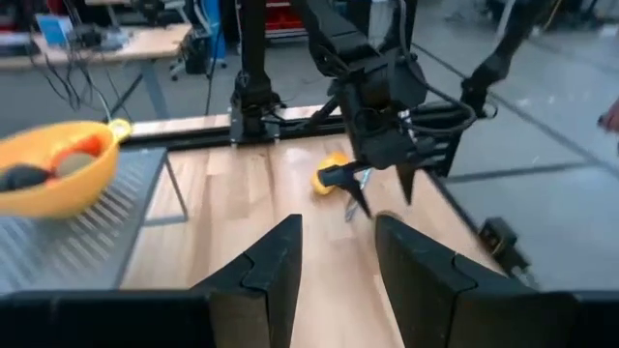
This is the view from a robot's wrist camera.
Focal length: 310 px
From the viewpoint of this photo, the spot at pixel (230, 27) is 421 cm away.
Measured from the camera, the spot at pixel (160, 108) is 233 cm away.
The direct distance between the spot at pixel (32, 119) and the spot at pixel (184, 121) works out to 281 cm.
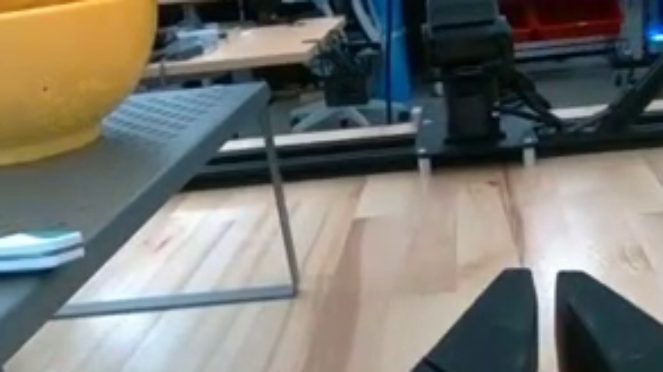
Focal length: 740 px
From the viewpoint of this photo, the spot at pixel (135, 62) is 39 cm away.
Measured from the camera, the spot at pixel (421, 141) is 78 cm away.
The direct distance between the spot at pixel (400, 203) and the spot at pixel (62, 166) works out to 36 cm.
